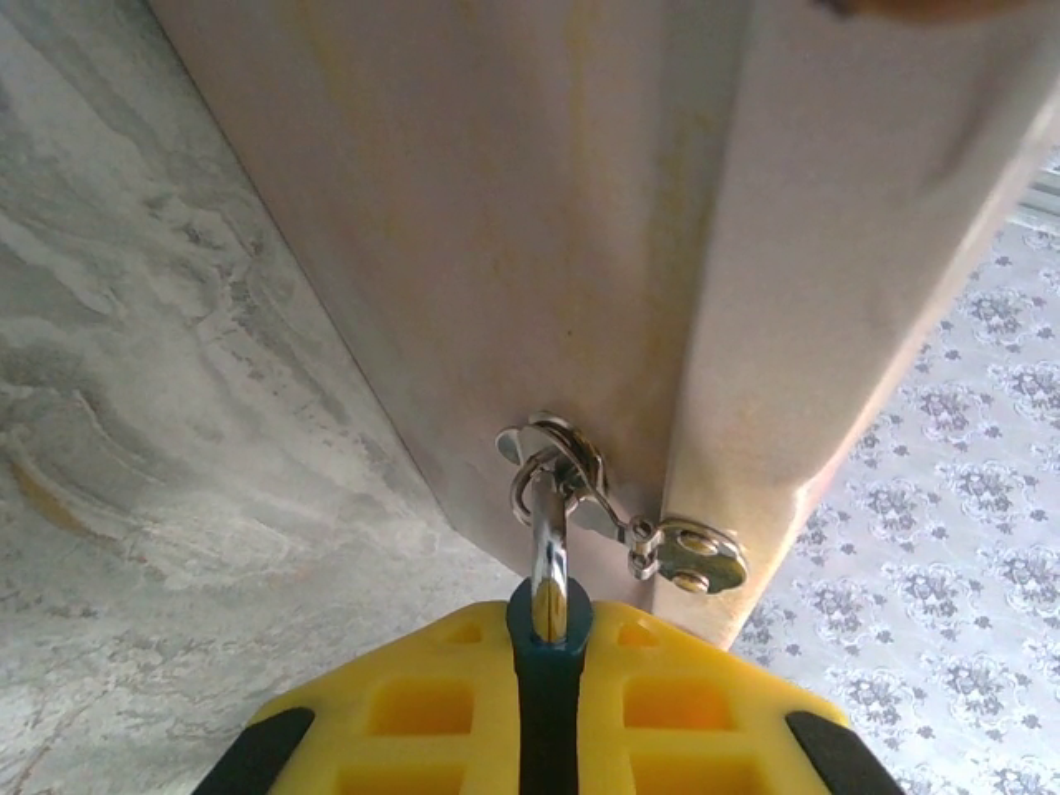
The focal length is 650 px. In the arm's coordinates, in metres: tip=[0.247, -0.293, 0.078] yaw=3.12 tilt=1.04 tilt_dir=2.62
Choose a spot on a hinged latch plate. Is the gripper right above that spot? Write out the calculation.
Hinged latch plate: pixel (696, 558)
Where the gripper would land: (251, 441)
Offset right in the picture ≈ 0.015 m
Offset up in the picture ≈ 0.018 m, ignoring height (the point only appears below the landing spot because of the viewpoint)
Picture right, in the arm's axes = (cos(yaw), sin(yaw)) = (cos(3.12), sin(3.12)) = (-1.000, 0.022)
Picture up, in the arm's axes = (-sin(yaw), cos(yaw)) = (-0.022, -1.000)
Move = offset right * picture right + offset up * picture up = 0.015 * (-1.000, 0.022) + 0.018 * (-0.022, -1.000) = (-0.015, -0.018) m
New position = tip + move = (0.247, -0.293) + (-0.015, -0.018) = (0.232, -0.311) m
Distance to move = sqrt((-0.015)^2 + (-0.018)^2) = 0.023 m
Lined up (within 0.02 m)? 0.023 >= 0.02, so no
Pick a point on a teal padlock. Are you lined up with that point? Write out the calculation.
Teal padlock: pixel (550, 686)
Where the gripper would land: (251, 441)
Offset right in the picture ≈ -0.008 m, ignoring height (the point only appears right of the landing spot because of the viewpoint)
Offset up in the picture ≈ 0.017 m, ignoring height (the point only appears below the landing spot because of the viewpoint)
Picture right, in the arm's axes = (cos(yaw), sin(yaw)) = (cos(3.12), sin(3.12)) = (-1.000, 0.022)
Picture up, in the arm's axes = (-sin(yaw), cos(yaw)) = (-0.022, -1.000)
Move = offset right * picture right + offset up * picture up = -0.008 * (-1.000, 0.022) + 0.017 * (-0.022, -1.000) = (0.008, -0.017) m
New position = tip + move = (0.247, -0.293) + (0.008, -0.017) = (0.255, -0.310) m
Distance to move = sqrt(0.008^2 + (-0.017)^2) = 0.019 m
Lined up (within 0.02 m)? 0.019 < 0.02, so yes
